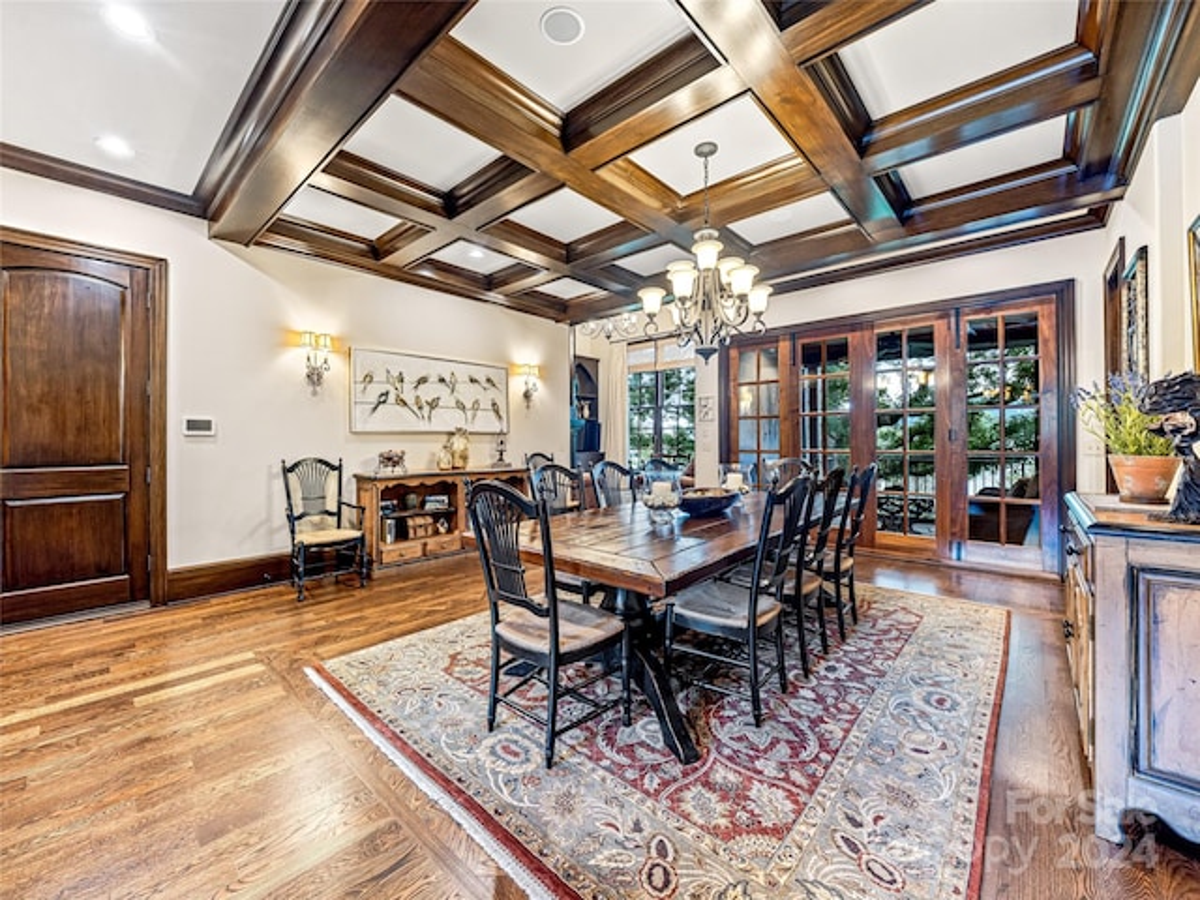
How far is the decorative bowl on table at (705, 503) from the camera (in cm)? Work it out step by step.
Endpoints: (679, 500), (739, 498)
Physical size ≈ 33.7 cm
Size in pixels = √((739 − 679)² + (500 − 498)²) = 60 px
Focal length ≈ 510 px
Distance = focal length × physical size / size in pixels = 510 × 33.7 / 60 = 286.4 cm
